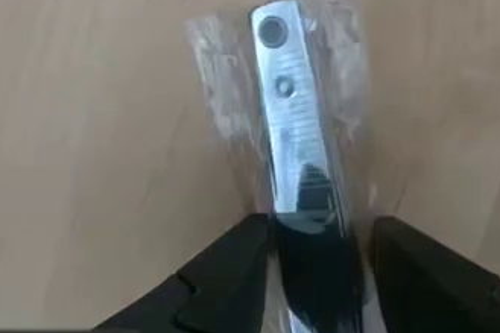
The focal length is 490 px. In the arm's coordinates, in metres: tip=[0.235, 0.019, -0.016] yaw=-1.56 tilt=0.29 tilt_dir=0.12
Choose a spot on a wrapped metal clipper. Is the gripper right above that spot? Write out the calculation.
Wrapped metal clipper: at (298, 160)
Spot straight below the gripper: (332, 233)
Error right in the picture: about -0.007 m
Error up in the picture: about 0.016 m
Picture right, in the arm's axes = (cos(yaw), sin(yaw)) = (cos(-1.56), sin(-1.56)) = (0.011, -1.000)
Picture up, in the arm's axes = (-sin(yaw), cos(yaw)) = (1.000, 0.011)
Move = error right * picture right + error up * picture up = -0.007 * (0.011, -1.000) + 0.016 * (1.000, 0.011) = (0.016, 0.007) m
Target = tip + move = (0.235, 0.019) + (0.016, 0.007) = (0.251, 0.026) m
Distance to move = sqrt(0.016^2 + 0.007^2) = 0.017 m
Lined up (within 0.02 m)? 0.017 < 0.02, so yes
